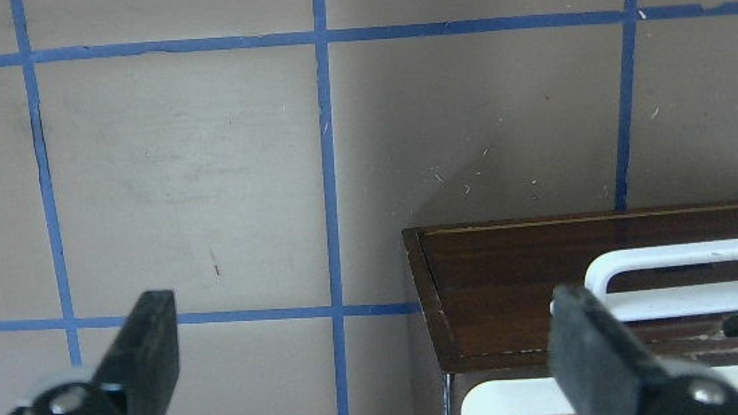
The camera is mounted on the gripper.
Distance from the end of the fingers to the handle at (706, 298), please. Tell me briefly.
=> Estimated at 30.8 cm.
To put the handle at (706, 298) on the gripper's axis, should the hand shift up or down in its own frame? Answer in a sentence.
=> It's down.
